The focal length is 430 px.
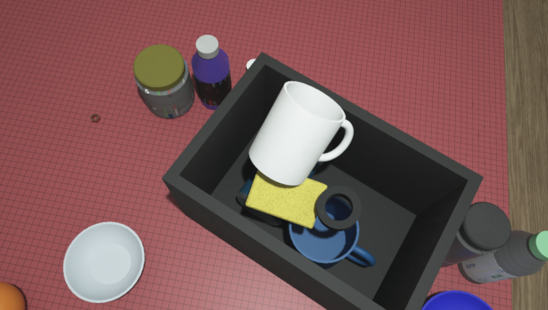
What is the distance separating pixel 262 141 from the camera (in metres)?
0.478

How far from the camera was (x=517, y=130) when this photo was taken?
138.7 centimetres

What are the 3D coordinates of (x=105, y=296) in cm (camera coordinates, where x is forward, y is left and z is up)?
(56.1, 22.1, -18.5)

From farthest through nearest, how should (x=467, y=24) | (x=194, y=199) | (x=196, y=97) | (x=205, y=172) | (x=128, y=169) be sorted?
(x=467, y=24) → (x=196, y=97) → (x=128, y=169) → (x=205, y=172) → (x=194, y=199)

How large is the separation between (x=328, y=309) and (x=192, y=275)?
19.2cm

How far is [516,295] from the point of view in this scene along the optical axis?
1.194m

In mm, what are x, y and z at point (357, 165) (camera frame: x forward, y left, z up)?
(611, -120, -15)

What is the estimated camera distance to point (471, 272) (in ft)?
1.907

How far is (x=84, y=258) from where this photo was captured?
588 mm

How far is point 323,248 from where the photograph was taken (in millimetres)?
608

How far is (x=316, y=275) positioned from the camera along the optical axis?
0.435 meters

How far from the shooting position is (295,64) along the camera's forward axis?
72.8 centimetres

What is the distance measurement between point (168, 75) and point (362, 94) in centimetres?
31.5

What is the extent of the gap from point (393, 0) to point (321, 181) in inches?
15.13

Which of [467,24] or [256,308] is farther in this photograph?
[467,24]

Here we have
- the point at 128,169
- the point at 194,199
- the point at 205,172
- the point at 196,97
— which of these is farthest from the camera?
the point at 196,97

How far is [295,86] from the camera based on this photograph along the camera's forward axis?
493 millimetres

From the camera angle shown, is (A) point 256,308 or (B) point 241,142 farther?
(B) point 241,142

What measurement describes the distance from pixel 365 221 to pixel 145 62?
15.43 inches

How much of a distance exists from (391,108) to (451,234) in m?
0.296

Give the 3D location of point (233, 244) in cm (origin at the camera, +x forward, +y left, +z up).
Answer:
(58.1, 5.5, -12.2)

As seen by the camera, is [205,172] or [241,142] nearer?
[205,172]

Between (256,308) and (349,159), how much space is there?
0.243 meters
